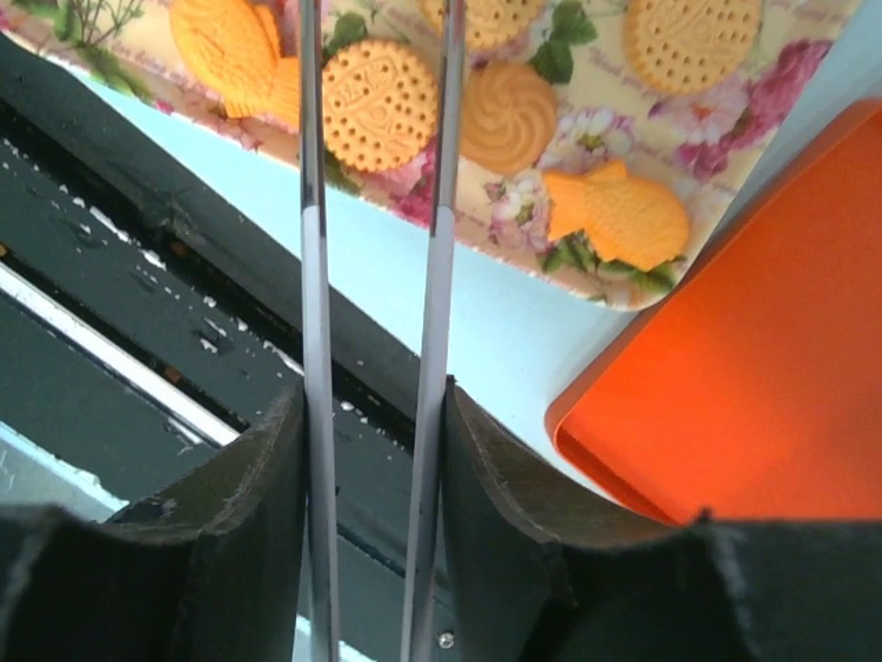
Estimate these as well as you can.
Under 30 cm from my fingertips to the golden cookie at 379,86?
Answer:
yes
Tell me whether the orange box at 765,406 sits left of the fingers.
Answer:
no
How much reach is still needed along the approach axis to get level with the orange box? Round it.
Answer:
7 cm
